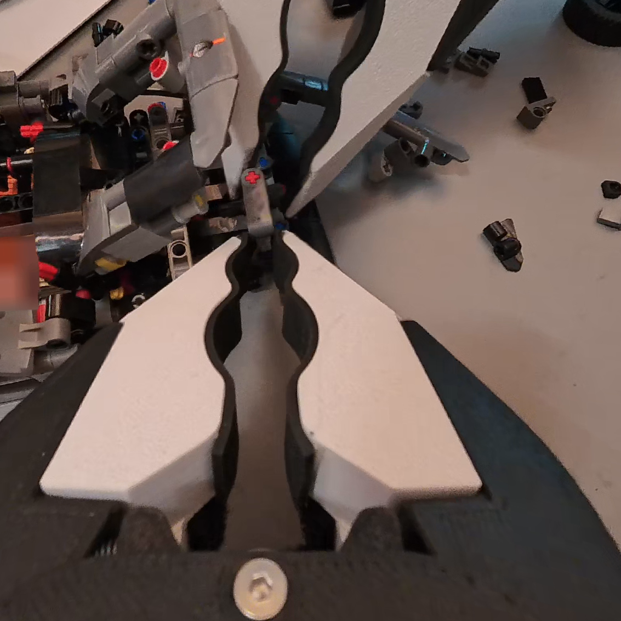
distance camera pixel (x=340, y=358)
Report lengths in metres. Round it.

Maybe 0.09 m.

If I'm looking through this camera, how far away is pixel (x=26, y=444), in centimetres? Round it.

7 cm.

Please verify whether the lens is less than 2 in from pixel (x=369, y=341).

No.

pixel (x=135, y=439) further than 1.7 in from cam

Yes.

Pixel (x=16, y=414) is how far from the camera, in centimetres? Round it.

7 cm, roughly.

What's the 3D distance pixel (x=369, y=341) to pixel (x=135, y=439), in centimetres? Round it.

That's roughly 5 cm.

